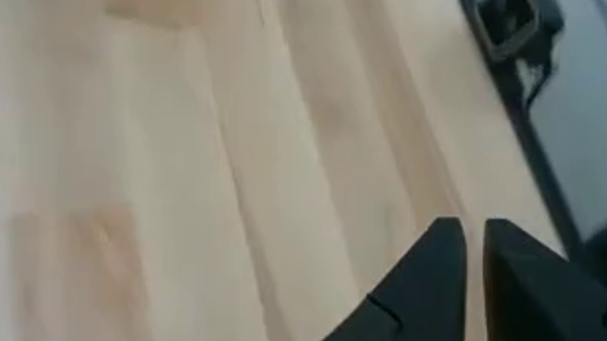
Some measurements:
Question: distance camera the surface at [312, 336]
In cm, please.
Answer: Estimated at 27.7 centimetres.

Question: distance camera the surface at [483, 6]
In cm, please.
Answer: Estimated at 39.7 centimetres.

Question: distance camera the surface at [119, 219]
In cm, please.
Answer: Estimated at 26.7 centimetres.

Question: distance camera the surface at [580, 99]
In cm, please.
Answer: Estimated at 174.2 centimetres.

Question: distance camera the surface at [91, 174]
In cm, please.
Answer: Estimated at 27.1 centimetres.

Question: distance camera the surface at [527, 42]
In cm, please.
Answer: Estimated at 37.6 centimetres.

